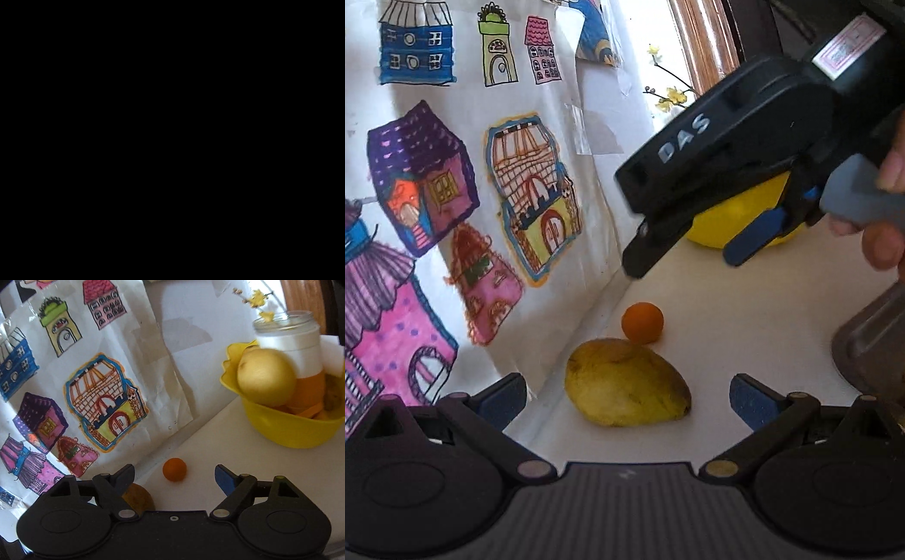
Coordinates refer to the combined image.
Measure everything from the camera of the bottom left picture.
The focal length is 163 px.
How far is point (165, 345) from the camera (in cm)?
18.0
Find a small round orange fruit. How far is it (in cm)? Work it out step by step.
Location: (174, 469)
Opposite edges: (162, 470), (187, 470)
Size in the image = 187 − 162 = 25 px
True size ≈ 3.4 cm
Depth = focal length × true size ÷ size in the image = 163 × 3.4 ÷ 25 = 22.2 cm
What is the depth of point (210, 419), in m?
0.28
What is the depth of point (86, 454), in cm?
17.9
